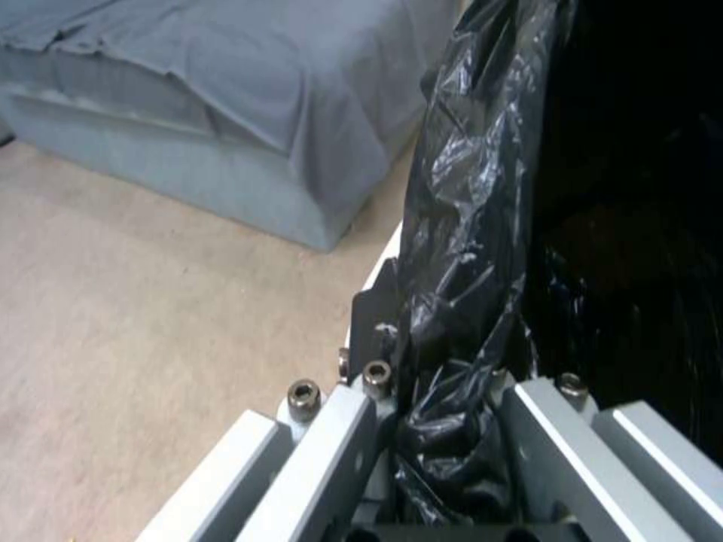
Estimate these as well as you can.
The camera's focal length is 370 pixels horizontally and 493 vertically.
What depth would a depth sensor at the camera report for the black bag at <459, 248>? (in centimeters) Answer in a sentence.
The distance from the camera to the black bag at <459, 248> is 10.0 cm.
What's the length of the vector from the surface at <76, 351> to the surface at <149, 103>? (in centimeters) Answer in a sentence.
Taking depth into account, the surface at <76, 351> and the surface at <149, 103> are 38.1 cm apart.
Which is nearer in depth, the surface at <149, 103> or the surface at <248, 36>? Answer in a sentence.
In the comparison between the surface at <149, 103> and the surface at <248, 36>, the closer to the camera is the surface at <248, 36>.
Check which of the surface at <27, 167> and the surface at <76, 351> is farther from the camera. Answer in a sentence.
In this photo, of the surface at <27, 167> and the surface at <76, 351>, the more distant one is the surface at <27, 167>.
